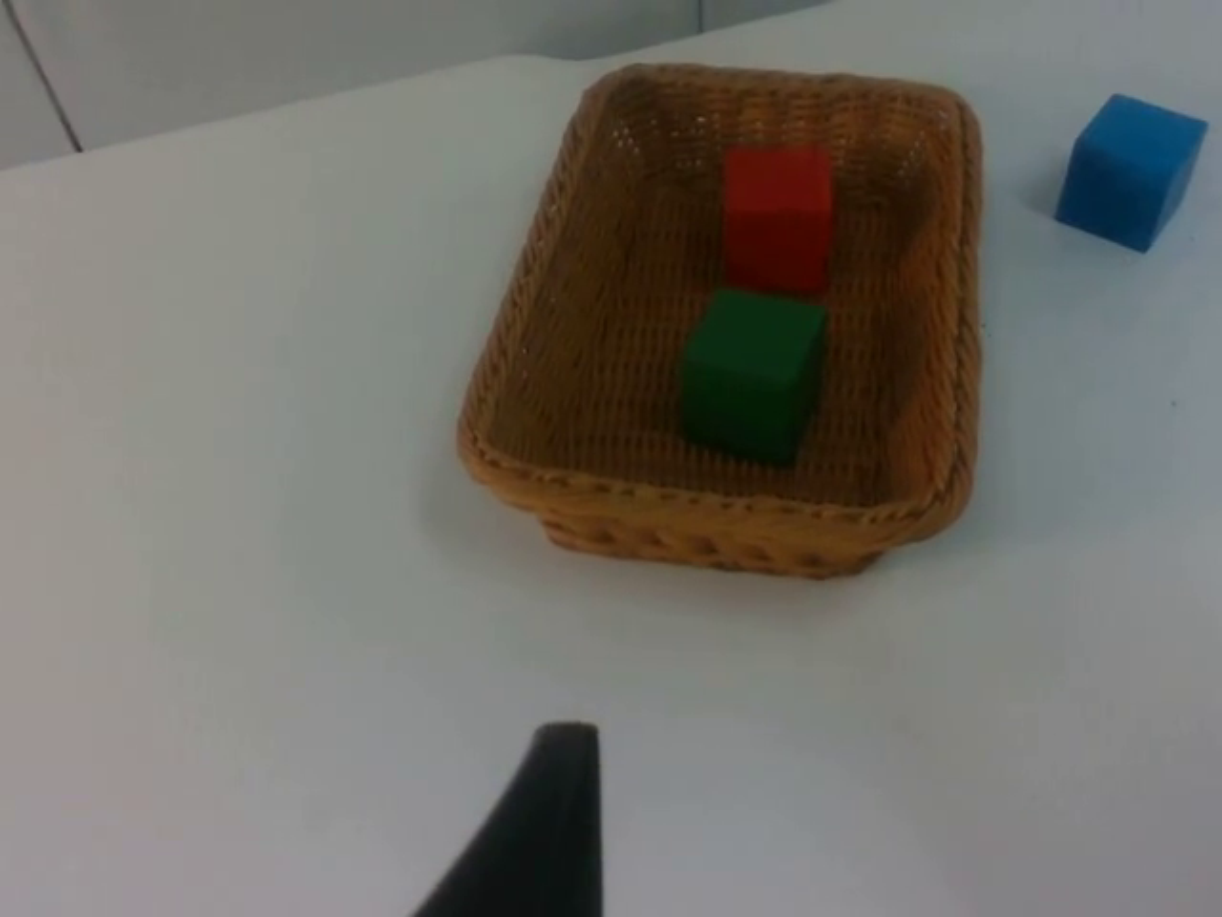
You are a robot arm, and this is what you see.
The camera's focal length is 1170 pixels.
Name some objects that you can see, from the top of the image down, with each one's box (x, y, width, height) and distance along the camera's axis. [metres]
1. brown wicker basket: [458, 65, 523, 512]; 0.522 m
2. blue cube: [1056, 96, 153, 156]; 0.563 m
3. red cube: [722, 145, 110, 149]; 0.535 m
4. green cube: [680, 288, 147, 176]; 0.463 m

